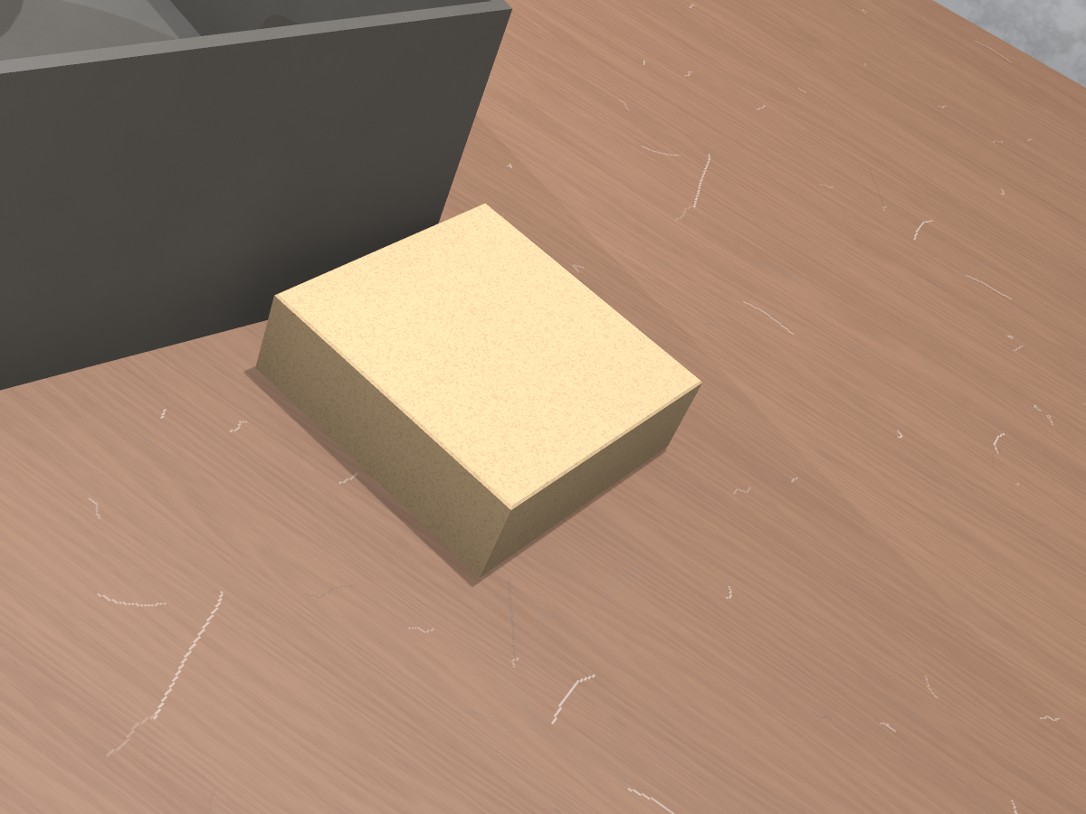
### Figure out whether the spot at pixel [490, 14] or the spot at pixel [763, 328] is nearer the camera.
Pretty sure it's the spot at pixel [490, 14].

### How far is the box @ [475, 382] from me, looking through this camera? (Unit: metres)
Roughly 0.48m from the viewpoint.

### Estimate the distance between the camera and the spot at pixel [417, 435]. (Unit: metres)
That's 0.47m.

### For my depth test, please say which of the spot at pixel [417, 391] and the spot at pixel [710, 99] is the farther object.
the spot at pixel [710, 99]

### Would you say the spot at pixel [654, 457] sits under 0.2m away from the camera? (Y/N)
N.

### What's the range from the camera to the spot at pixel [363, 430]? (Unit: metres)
The spot at pixel [363, 430] sits about 0.48m away.

